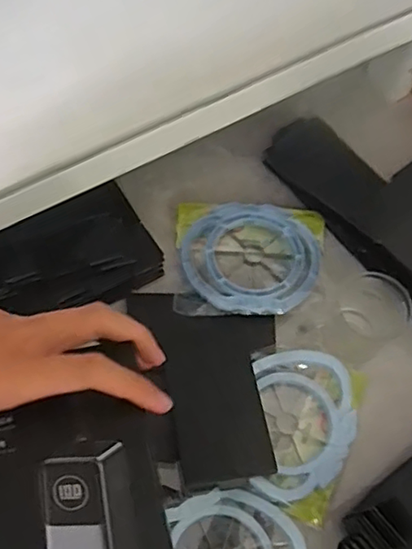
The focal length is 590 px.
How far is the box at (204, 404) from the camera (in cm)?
65.0
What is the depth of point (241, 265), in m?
0.697
